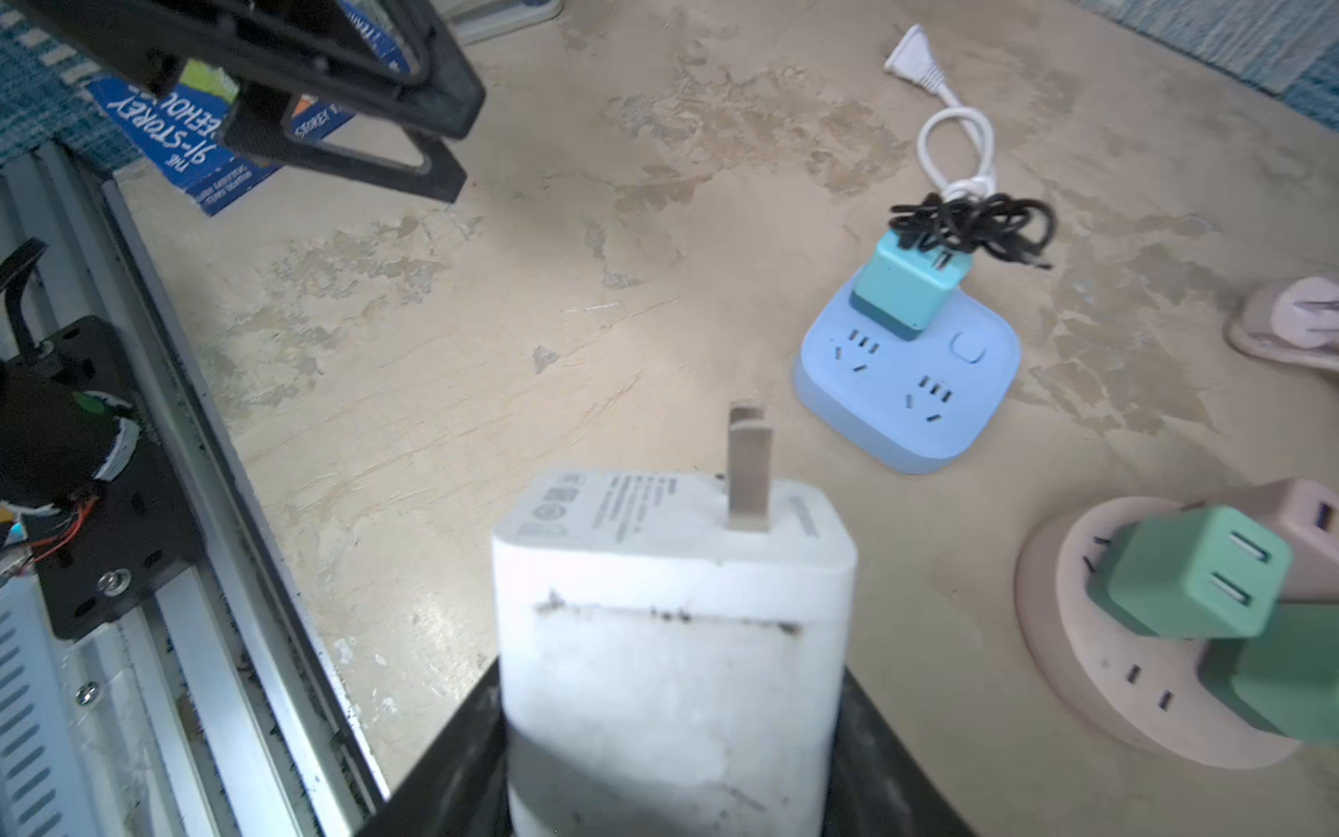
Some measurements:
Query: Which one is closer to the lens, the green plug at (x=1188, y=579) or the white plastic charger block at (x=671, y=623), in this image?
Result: The white plastic charger block.
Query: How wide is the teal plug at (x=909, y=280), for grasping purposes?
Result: 38 millimetres.
